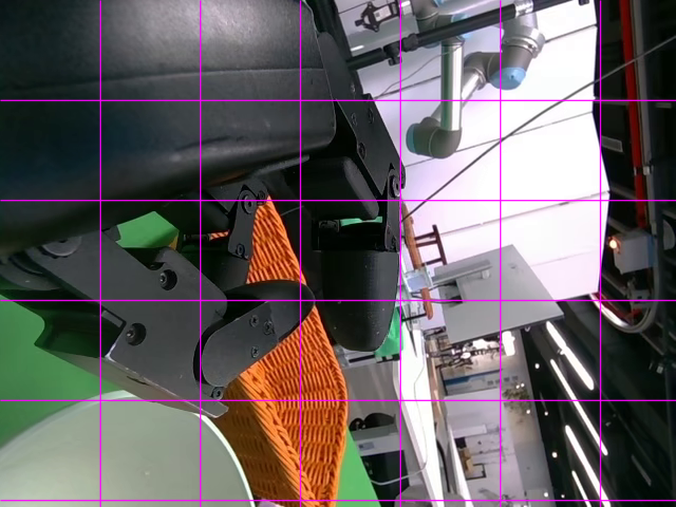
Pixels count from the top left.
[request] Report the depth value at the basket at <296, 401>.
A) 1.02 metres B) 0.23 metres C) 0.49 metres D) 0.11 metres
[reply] C) 0.49 metres
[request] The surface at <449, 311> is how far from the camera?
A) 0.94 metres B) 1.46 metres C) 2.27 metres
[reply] B) 1.46 metres
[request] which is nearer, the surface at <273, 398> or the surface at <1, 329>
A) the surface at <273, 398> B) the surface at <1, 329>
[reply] B) the surface at <1, 329>
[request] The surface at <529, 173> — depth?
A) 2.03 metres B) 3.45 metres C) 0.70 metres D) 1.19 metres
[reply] A) 2.03 metres
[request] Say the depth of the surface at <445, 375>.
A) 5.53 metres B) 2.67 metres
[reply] A) 5.53 metres
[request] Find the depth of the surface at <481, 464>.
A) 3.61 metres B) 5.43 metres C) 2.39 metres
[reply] B) 5.43 metres
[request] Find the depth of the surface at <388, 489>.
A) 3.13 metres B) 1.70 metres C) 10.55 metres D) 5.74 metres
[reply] B) 1.70 metres
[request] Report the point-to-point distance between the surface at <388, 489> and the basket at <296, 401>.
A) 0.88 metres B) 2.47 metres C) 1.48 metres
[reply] C) 1.48 metres
